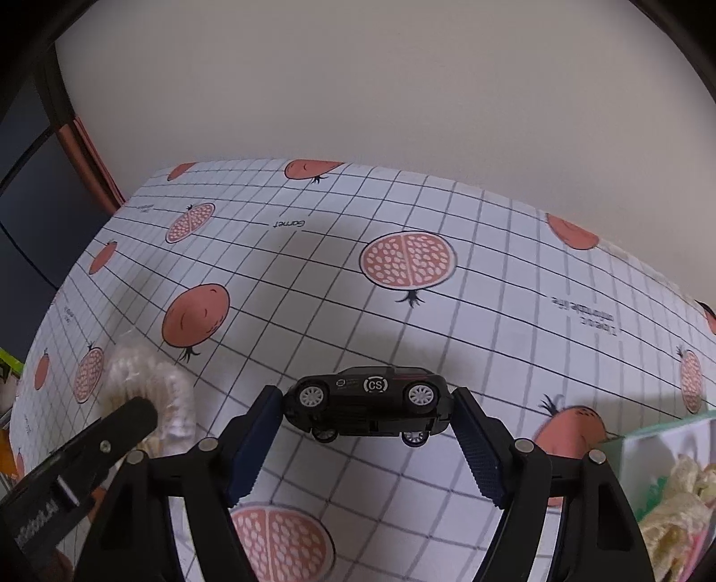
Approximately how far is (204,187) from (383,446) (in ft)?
1.258

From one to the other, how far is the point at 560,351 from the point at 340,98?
1.058ft

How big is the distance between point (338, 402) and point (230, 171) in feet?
1.200

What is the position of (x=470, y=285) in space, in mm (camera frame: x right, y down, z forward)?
(77, -21, 186)

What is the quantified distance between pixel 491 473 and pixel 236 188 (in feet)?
1.178

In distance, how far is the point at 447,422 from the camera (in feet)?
0.349

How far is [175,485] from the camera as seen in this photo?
0.187 feet

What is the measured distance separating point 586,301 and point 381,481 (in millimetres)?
202

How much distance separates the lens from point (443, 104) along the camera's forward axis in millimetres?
202

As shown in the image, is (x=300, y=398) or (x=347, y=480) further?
(x=347, y=480)

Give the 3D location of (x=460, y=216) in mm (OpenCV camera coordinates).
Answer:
(87, -89, 222)

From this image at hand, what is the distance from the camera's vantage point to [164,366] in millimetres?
114

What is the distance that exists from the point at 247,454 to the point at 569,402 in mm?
182

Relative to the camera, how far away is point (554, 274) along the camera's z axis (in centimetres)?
18.3

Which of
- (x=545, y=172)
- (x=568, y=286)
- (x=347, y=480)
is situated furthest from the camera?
(x=545, y=172)

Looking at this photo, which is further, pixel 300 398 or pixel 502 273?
pixel 502 273

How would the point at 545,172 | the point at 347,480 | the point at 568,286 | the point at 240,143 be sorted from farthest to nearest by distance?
the point at 240,143
the point at 545,172
the point at 568,286
the point at 347,480

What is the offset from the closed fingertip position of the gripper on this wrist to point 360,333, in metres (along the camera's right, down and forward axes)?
(-0.002, -0.025, 0.046)

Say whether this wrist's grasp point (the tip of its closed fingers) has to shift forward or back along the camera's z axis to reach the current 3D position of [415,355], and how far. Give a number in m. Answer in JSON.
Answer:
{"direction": "forward", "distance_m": 0.035}

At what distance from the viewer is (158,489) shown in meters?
0.055

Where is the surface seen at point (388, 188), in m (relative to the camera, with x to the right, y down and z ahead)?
(0.025, -0.125, 0.249)

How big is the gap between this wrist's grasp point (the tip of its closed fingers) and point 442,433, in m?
0.053

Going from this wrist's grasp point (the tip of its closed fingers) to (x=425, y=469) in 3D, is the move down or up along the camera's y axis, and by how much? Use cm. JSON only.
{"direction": "down", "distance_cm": 4.7}

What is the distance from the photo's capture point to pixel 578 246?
195 millimetres

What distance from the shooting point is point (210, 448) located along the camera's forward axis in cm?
6.9

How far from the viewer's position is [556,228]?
20.7 centimetres
